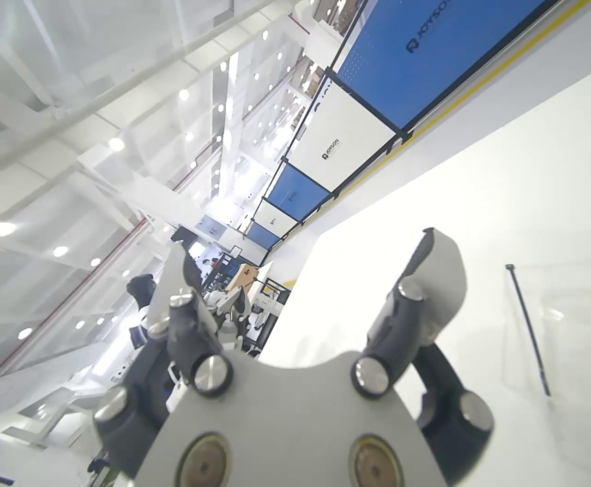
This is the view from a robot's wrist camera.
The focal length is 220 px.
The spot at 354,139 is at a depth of 250 cm.
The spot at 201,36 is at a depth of 405 cm.
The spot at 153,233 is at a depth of 510 cm.
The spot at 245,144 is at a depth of 562 cm.
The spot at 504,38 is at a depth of 151 cm.
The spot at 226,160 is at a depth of 558 cm.
